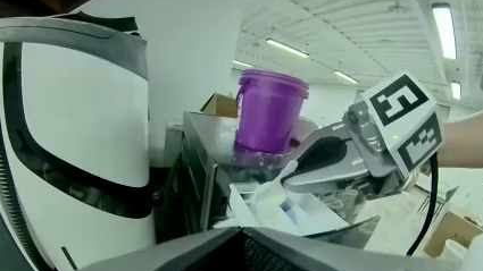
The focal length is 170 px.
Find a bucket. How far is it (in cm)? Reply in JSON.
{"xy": [271, 96], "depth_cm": 34.0}
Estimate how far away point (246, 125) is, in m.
0.380
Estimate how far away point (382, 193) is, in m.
0.162
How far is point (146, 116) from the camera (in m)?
0.424
